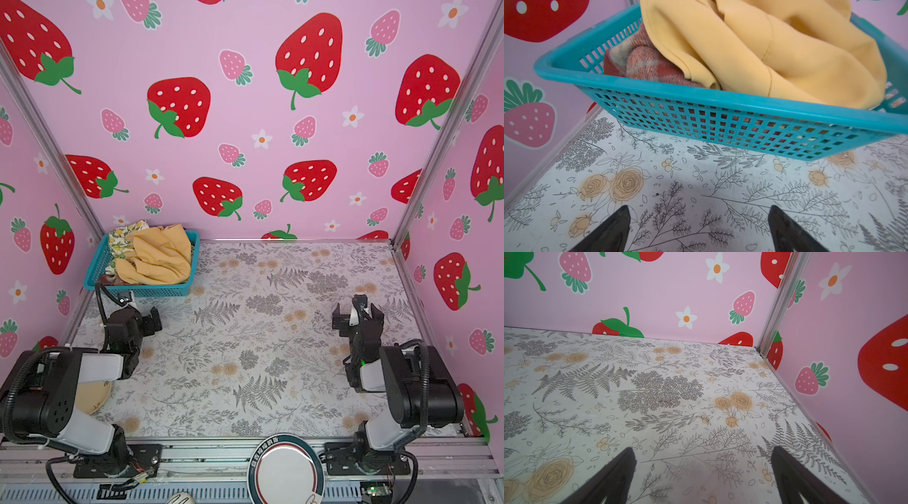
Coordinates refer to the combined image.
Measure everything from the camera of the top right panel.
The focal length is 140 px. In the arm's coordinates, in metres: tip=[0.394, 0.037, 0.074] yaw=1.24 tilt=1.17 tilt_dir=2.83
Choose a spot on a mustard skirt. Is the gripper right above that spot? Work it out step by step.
Mustard skirt: pixel (766, 47)
Where the gripper would land: (702, 229)
Error right in the picture ≈ 0.056 m
Error up in the picture ≈ 0.096 m
Picture right, in the arm's axes = (cos(yaw), sin(yaw)) = (cos(1.24), sin(1.24)) = (0.325, 0.946)
Picture up, in the arm's axes = (-sin(yaw), cos(yaw)) = (-0.946, 0.325)
Move = error right · picture right + error up · picture up = 0.056 · (0.325, 0.946) + 0.096 · (-0.946, 0.325) = (-0.073, 0.084) m
Goal = tip + move = (0.394, 0.037) + (-0.073, 0.084) = (0.321, 0.121) m
Length of the move = √((-0.073)² + 0.084²) = 0.111 m
Lined up (within 0.02 m)? 0.111 ≥ 0.02, so no
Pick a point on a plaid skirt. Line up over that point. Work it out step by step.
Plaid skirt: pixel (646, 63)
Where the gripper would land: (702, 229)
Error right in the picture ≈ -0.043 m
Error up in the picture ≈ 0.098 m
Picture right, in the arm's axes = (cos(yaw), sin(yaw)) = (cos(1.24), sin(1.24)) = (0.325, 0.946)
Picture up, in the arm's axes = (-sin(yaw), cos(yaw)) = (-0.946, 0.325)
Move = error right · picture right + error up · picture up = -0.043 · (0.325, 0.946) + 0.098 · (-0.946, 0.325) = (-0.107, -0.009) m
Goal = tip + move = (0.394, 0.037) + (-0.107, -0.009) = (0.287, 0.028) m
Length of the move = √((-0.107)² + (-0.009)²) = 0.107 m
Lined up before the move (within 0.02 m)? 0.107 ≥ 0.02, so no
